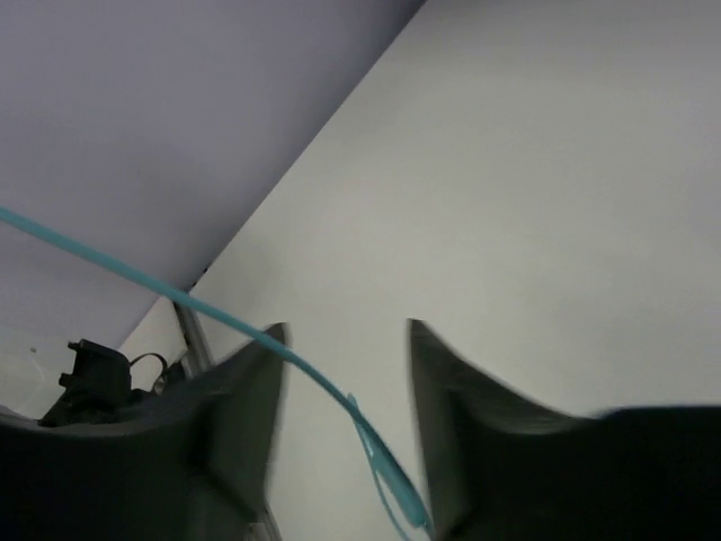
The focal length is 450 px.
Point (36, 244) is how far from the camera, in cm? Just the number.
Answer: 63.8
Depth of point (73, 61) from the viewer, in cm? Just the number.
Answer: 56.9
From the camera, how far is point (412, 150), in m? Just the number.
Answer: 0.508
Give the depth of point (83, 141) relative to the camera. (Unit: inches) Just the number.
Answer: 24.0
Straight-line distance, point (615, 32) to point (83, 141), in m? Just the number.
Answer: 0.653
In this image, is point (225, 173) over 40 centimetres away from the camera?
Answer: yes
